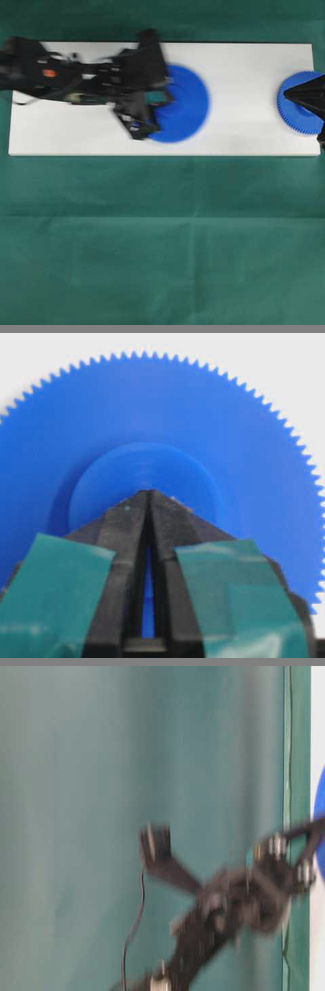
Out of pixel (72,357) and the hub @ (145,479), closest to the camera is pixel (72,357).
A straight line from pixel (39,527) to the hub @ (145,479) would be 4.1 centimetres long.
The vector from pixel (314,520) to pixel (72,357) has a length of 9.9 centimetres.
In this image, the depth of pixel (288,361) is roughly 14.0 centimetres.
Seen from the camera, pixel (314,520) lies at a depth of 15.5 centimetres.
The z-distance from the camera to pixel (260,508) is 15.6 centimetres.
